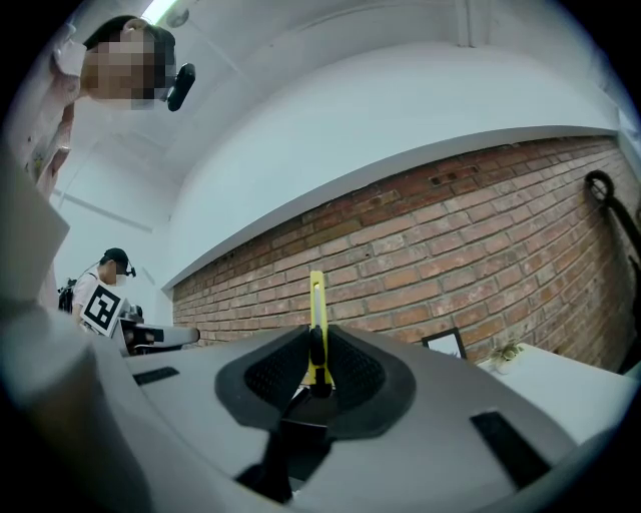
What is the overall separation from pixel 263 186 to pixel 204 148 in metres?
1.958

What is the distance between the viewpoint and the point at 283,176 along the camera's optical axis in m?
0.583

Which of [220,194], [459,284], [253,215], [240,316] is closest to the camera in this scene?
[459,284]

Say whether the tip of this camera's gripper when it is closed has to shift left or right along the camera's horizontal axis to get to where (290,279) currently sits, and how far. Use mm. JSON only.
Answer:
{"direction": "left", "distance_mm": 119}

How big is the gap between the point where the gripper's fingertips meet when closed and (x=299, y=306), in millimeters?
486

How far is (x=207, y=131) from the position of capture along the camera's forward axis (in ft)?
4.311

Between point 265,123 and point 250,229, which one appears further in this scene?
point 265,123

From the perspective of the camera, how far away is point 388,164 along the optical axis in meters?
0.433

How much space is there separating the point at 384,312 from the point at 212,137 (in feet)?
8.276

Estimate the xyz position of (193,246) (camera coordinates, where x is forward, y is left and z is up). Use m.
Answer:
(0.839, 0.861, 0.047)

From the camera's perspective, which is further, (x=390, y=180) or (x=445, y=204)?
(x=390, y=180)

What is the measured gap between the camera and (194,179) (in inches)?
51.94

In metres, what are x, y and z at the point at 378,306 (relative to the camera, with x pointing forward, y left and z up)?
(0.447, -0.179, -0.165)

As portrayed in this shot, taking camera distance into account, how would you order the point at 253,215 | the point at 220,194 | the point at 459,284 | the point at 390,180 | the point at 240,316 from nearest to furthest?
1. the point at 459,284
2. the point at 390,180
3. the point at 253,215
4. the point at 240,316
5. the point at 220,194

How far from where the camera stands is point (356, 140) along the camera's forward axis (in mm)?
474

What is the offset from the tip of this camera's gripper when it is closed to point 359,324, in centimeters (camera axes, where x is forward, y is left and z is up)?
(34.9, -12.9, -17.5)

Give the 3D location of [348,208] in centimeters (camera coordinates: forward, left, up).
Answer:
(58.0, -10.6, 17.9)

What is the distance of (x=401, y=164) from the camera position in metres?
0.437

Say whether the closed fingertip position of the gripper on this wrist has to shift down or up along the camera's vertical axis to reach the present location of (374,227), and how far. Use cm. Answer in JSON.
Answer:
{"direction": "up", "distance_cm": 14.6}

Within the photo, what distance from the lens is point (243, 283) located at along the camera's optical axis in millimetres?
733

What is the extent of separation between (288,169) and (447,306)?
0.755 meters

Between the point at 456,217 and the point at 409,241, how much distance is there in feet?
0.623

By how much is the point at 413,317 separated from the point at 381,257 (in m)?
0.215

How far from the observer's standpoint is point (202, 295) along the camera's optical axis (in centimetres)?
90.5

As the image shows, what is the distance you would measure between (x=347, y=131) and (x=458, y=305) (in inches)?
28.73

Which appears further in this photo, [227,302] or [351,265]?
[227,302]

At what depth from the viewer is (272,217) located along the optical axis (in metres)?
0.598
